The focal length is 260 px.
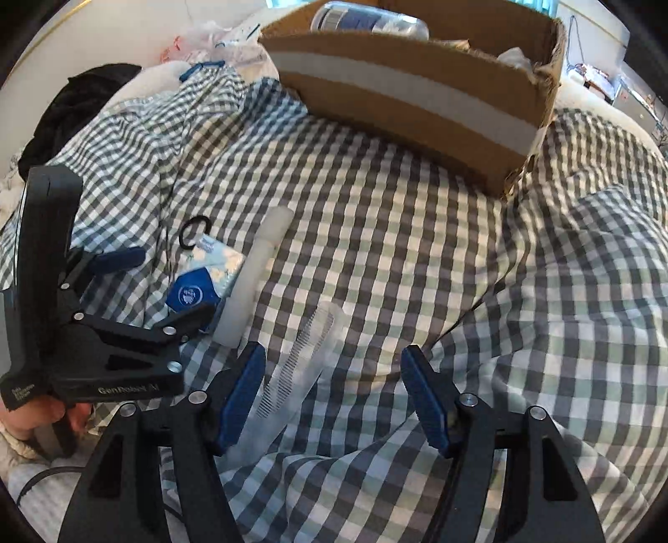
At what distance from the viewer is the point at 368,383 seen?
15.0 centimetres

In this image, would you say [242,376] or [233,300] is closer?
[242,376]

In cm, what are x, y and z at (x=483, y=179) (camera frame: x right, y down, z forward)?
(12.5, -8.2, 17.5)

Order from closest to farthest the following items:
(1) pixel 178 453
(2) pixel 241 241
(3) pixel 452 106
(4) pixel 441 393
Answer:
(1) pixel 178 453 → (4) pixel 441 393 → (3) pixel 452 106 → (2) pixel 241 241

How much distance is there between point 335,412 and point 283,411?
0.04m

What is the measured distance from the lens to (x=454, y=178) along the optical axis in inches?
8.07

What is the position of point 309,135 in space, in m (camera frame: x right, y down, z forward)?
(-0.025, -0.160, 0.257)

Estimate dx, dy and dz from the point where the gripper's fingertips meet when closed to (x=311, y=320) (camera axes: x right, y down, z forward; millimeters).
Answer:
(-14, -10, 35)

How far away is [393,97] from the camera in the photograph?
0.18m

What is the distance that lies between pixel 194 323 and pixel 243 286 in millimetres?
43

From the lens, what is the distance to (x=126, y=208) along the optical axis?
0.19 metres

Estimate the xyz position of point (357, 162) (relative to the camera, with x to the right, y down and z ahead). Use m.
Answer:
(0.025, -0.113, 0.232)

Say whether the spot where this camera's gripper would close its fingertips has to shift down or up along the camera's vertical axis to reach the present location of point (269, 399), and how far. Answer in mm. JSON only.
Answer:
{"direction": "down", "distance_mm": 45}

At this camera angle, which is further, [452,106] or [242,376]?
[452,106]

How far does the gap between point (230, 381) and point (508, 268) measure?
193mm

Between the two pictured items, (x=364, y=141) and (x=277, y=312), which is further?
(x=364, y=141)

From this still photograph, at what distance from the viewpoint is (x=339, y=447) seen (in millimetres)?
137

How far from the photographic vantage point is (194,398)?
0.07 meters

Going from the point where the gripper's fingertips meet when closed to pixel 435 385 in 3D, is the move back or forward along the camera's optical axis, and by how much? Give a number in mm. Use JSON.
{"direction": "back", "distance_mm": 48}

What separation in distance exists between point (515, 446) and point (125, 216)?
31.5cm

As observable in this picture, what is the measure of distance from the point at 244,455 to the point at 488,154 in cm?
28.2

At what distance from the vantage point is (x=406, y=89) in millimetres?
161

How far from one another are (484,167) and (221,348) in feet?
0.81

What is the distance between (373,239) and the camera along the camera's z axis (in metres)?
0.19

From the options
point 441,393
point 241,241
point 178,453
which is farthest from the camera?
point 241,241

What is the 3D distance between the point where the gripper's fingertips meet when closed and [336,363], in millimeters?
33

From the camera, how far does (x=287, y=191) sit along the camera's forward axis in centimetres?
21.2
